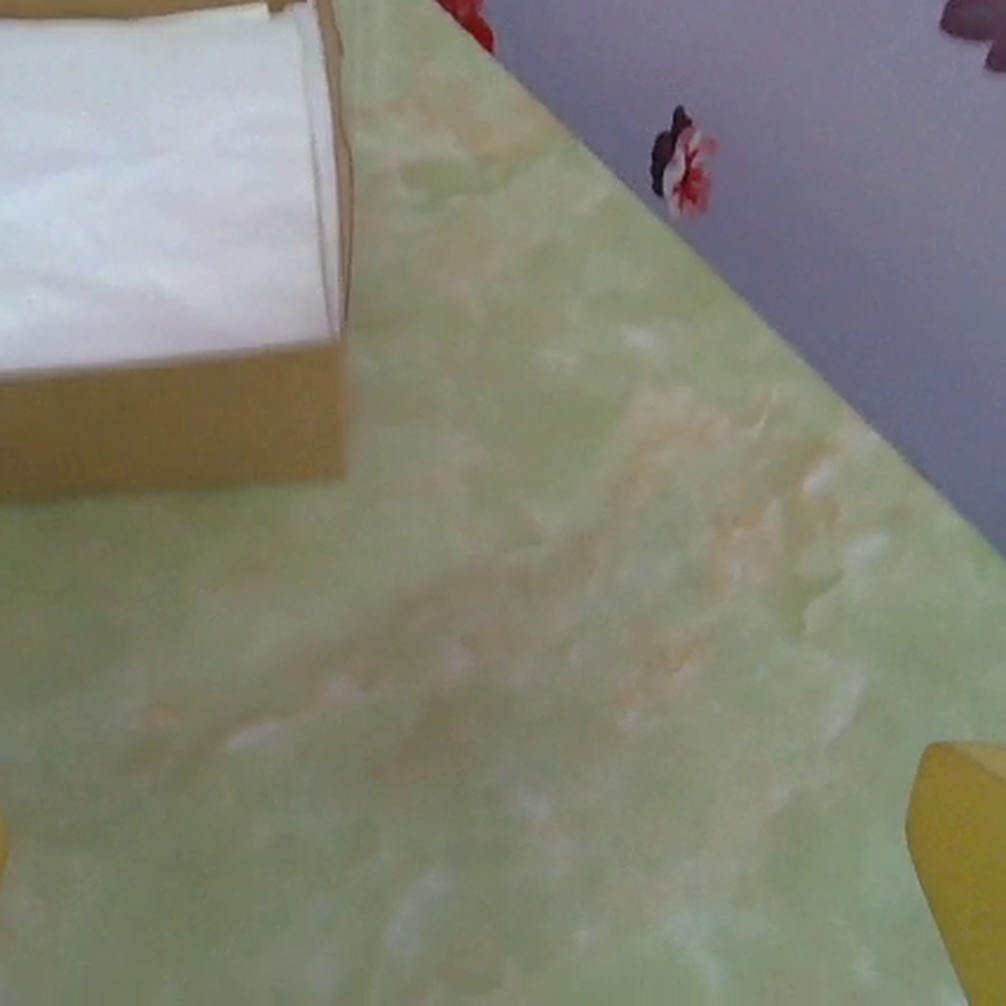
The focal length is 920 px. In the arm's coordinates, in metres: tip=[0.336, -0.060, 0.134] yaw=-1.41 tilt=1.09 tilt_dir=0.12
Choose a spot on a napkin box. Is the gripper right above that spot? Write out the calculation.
Napkin box: at (8, 233)
Where the gripper would land: (420, 975)
Gap right in the picture ≈ -0.122 m
Gap up in the picture ≈ 0.187 m
Picture right, in the arm's axes = (cos(yaw), sin(yaw)) = (cos(-1.41), sin(-1.41)) = (0.160, -0.987)
Picture up, in the arm's axes = (-sin(yaw), cos(yaw)) = (0.987, 0.160)
Move = gap right * picture right + gap up * picture up = -0.122 * (0.160, -0.987) + 0.187 * (0.987, 0.160) = (0.165, 0.150) m
Target = tip + move = (0.336, -0.060) + (0.165, 0.150) = (0.501, 0.090) m
Distance to move = sqrt(0.165^2 + 0.150^2) = 0.223 m
Lined up (within 0.02 m)? 0.223 >= 0.02, so no
